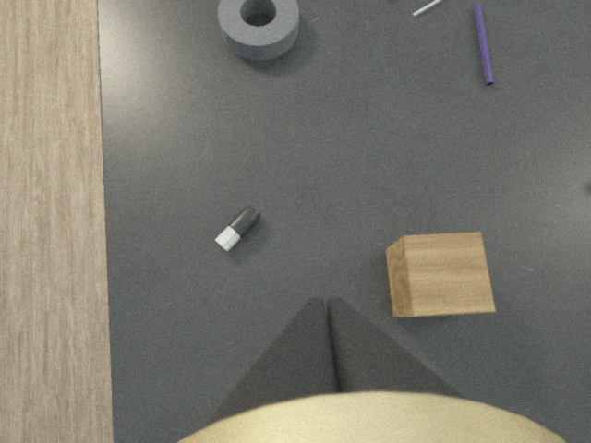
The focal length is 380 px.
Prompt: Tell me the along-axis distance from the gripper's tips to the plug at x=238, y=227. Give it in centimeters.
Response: Estimated 15.8 centimetres.

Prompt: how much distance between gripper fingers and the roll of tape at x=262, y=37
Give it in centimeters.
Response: Estimated at 27.8 centimetres.

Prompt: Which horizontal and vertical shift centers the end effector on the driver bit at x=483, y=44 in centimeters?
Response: Move 16.3 centimetres to the right and 6.3 centimetres up to align with the driver bit at x=483, y=44.

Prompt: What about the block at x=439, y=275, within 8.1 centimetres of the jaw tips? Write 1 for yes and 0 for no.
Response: 0

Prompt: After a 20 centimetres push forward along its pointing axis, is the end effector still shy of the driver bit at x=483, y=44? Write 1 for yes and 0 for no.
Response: 1

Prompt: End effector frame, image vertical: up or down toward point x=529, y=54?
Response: Up from the camera's view.

